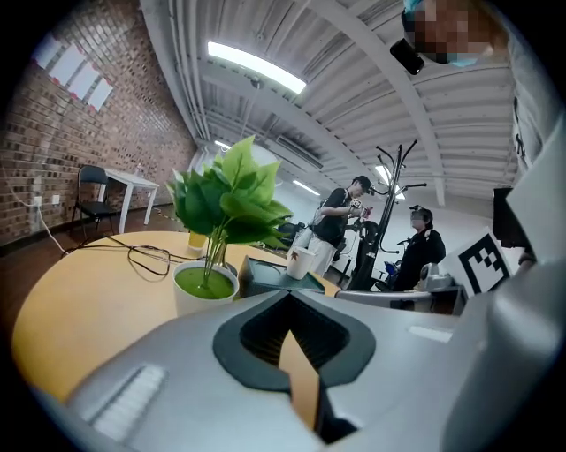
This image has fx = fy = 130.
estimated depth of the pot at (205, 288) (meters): 0.18
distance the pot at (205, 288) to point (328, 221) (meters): 1.28
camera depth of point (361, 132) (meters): 1.91
